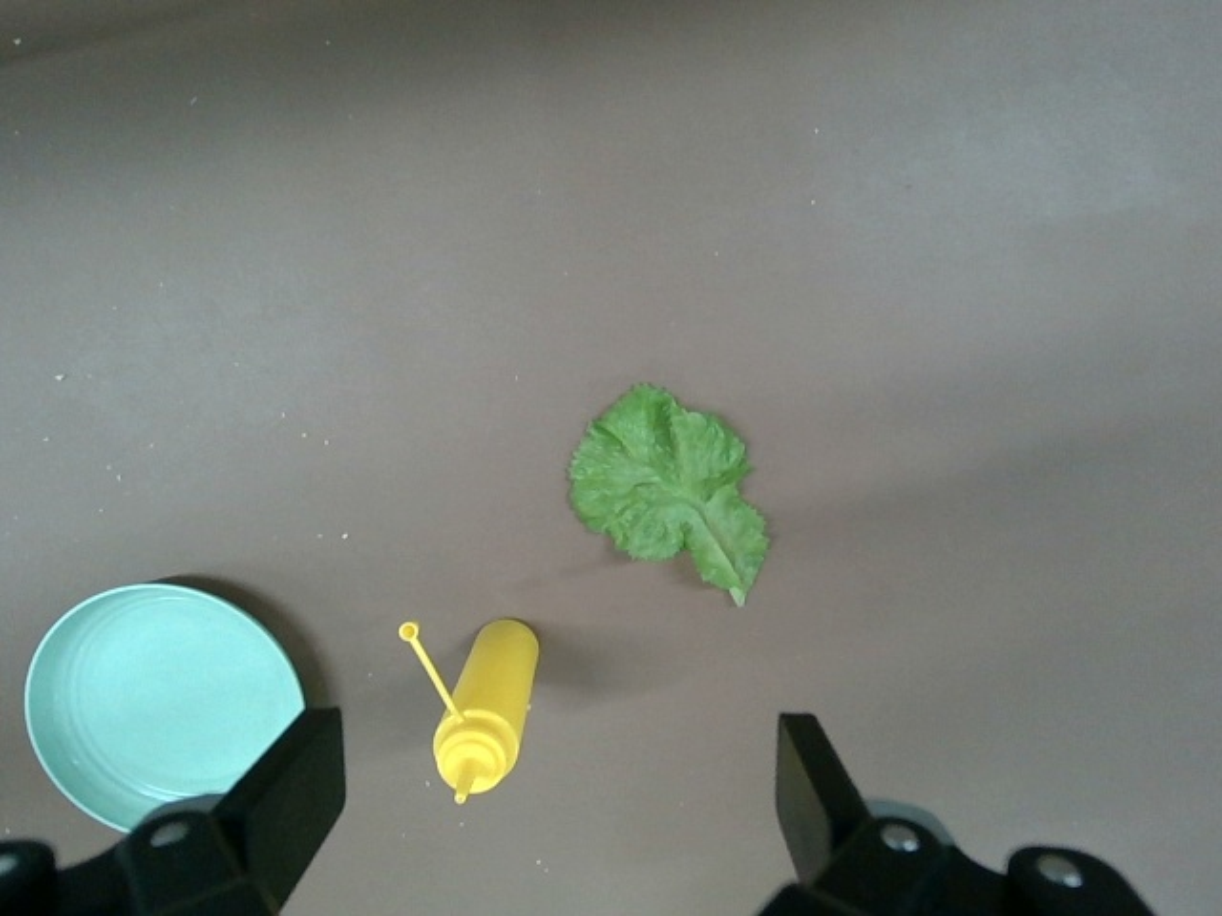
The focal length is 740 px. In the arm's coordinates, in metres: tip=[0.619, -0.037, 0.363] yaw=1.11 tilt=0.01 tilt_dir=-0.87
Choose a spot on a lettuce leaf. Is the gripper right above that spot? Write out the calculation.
Lettuce leaf: pixel (669, 489)
Where the gripper would land: (598, 481)
Offset right in the picture ≈ 0.050 m
Offset up in the picture ≈ -0.006 m
Picture right, in the arm's axes = (cos(yaw), sin(yaw)) = (cos(1.11), sin(1.11)) = (0.445, 0.896)
Picture up, in the arm's axes = (-sin(yaw), cos(yaw)) = (-0.896, 0.445)
Move = offset right × picture right + offset up × picture up = 0.050 × (0.445, 0.896) + (-0.006) × (-0.896, 0.445) = (0.028, 0.042) m
Target = tip + move = (0.619, -0.037) + (0.028, 0.042) = (0.647, 0.005) m
Length of the move = √(0.028² + 0.042²) = 0.050 m
Lined up (within 0.02 m)? 0.050 ≥ 0.02, so no
